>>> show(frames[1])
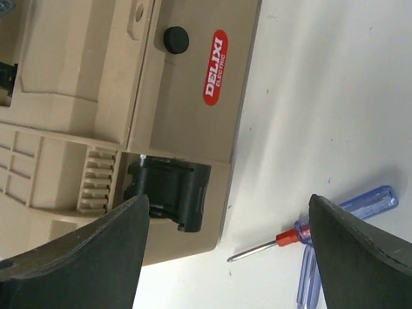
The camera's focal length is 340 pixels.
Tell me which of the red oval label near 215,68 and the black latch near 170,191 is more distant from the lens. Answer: red oval label
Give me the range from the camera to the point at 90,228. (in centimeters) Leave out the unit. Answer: 10.4
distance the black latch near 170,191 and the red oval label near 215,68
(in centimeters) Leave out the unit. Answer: 14.6
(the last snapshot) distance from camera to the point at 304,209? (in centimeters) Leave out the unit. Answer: 33.7
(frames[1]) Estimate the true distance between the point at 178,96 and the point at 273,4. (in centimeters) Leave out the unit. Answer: 17.8
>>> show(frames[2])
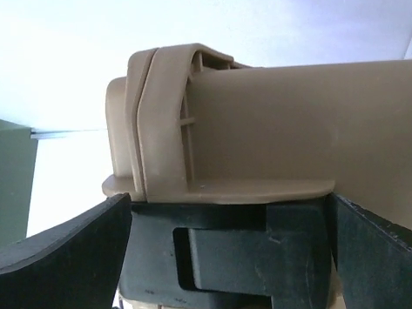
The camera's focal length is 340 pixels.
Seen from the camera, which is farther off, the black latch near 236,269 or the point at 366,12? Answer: point at 366,12
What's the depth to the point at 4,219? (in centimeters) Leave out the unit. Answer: 92.2
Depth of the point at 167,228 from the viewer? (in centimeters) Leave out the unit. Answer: 15.2
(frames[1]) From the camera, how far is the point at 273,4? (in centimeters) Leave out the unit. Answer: 39.5
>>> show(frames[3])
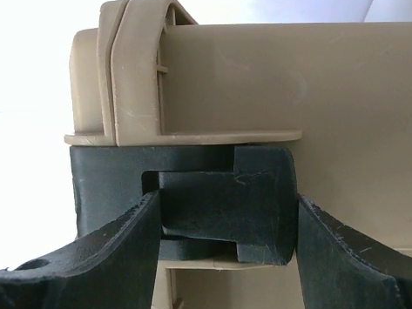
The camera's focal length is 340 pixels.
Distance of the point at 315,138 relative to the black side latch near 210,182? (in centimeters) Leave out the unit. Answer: 5.0
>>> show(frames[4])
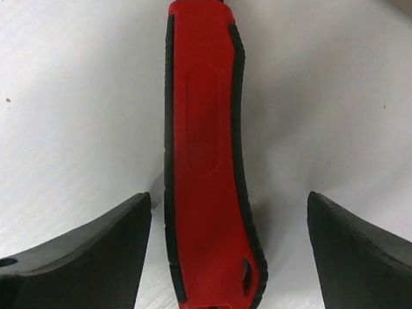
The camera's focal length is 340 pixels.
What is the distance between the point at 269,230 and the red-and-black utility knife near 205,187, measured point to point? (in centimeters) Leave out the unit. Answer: 4.4
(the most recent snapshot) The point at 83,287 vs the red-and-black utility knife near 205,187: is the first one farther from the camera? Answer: nope
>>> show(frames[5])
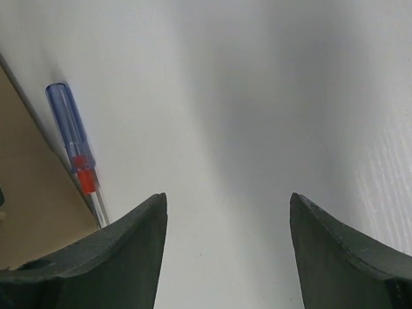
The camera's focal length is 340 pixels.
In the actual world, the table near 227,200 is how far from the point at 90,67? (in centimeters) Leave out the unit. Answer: 19.1
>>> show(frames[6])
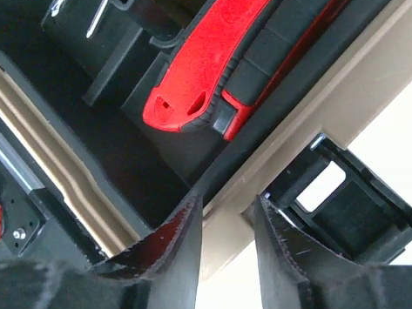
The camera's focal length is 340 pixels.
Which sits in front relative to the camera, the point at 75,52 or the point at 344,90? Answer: point at 344,90
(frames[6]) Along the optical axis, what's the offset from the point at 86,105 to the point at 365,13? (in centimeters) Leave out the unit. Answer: -10.9
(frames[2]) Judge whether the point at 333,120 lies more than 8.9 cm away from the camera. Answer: yep
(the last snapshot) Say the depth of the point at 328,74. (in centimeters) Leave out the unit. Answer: 13.5
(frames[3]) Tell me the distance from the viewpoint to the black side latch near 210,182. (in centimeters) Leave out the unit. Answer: 13.2
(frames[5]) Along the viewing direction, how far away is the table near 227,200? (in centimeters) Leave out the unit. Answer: 29.0
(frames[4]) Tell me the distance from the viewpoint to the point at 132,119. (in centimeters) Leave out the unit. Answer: 15.3
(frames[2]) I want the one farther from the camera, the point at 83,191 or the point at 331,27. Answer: point at 83,191
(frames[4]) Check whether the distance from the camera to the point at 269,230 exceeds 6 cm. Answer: yep
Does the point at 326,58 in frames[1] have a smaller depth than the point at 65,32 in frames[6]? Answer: nope
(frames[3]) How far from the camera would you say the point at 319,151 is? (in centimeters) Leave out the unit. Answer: 14.3
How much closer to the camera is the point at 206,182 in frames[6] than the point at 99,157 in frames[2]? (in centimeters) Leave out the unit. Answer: 74.6
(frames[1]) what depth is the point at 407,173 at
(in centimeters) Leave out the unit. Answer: 27.9
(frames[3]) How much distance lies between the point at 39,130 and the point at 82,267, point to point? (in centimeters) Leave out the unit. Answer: 84.9
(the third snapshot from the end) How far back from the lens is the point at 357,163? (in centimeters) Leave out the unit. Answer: 14.9
